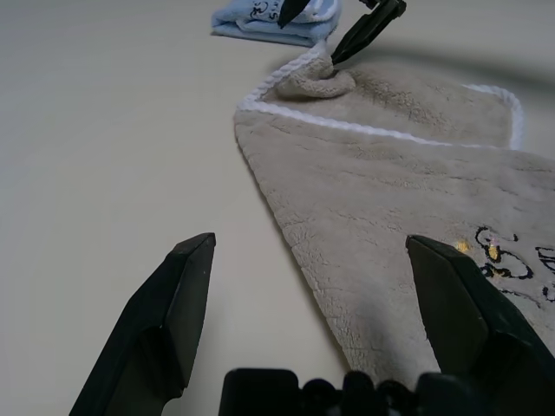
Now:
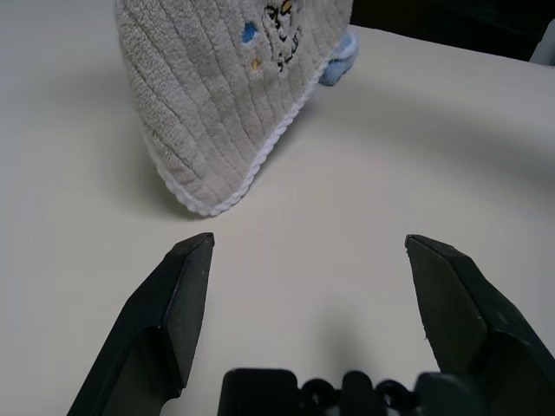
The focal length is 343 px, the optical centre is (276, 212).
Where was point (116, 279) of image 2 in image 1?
[155, 237]
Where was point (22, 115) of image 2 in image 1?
[43, 116]
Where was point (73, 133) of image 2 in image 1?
[91, 125]
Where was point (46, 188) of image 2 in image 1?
[80, 174]
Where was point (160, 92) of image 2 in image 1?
moved
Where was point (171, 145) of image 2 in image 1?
moved
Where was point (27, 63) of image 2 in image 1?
[34, 69]
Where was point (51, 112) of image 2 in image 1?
[67, 110]
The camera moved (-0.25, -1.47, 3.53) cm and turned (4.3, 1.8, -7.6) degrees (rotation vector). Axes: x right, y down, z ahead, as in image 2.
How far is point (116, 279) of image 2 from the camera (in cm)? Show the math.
Same point in image 1: (155, 237)
Lens distortion: small
Corrected for the turn = (155, 237) rotated by (-4.3, -1.8, 7.6) degrees = (138, 246)
Shift in y = 246 - 279 = -33 px
Pixels from centre = 246 - 212 = 34 px
Depth = (focal length * move down - pixels from centre * move ahead) / shift = (343 * (-1.47) - 34 * 3.53) / (-33) = (-504.21 - 120.02) / (-33) = -624.23 / (-33) = 18.9 cm
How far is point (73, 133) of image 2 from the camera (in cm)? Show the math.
Same point in image 1: (91, 125)
Lens distortion: small
Corrected for the turn = (91, 125) rotated by (-4.3, -1.8, 7.6) degrees = (92, 126)
Shift in x = 92 - 73 = 19 px
Pixels from centre = 92 - 276 = -184 px
Depth = (focal length * move right - pixels from centre * move ahead) / shift = (343 * (-0.25) - (-184) * 3.53) / 19 = (-85.75 - (-649.52)) / 19 = 563.77 / 19 = 29.7 cm
